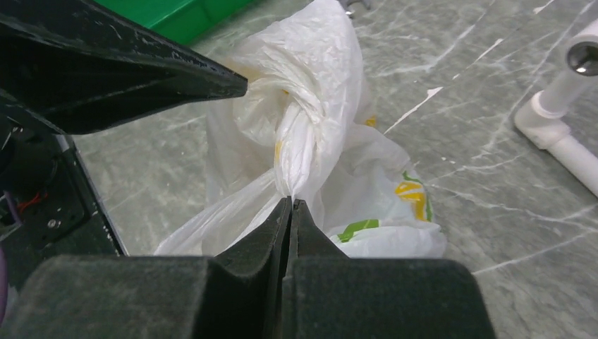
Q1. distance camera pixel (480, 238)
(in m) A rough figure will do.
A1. 0.32 m

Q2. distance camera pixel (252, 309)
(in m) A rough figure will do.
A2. 0.05 m

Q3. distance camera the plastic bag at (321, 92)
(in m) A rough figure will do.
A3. 0.16 m

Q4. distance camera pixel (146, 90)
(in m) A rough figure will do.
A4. 0.13 m

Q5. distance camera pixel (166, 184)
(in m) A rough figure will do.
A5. 0.39 m

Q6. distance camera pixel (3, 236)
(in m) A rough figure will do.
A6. 0.39 m

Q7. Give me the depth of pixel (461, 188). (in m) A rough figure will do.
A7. 0.34 m

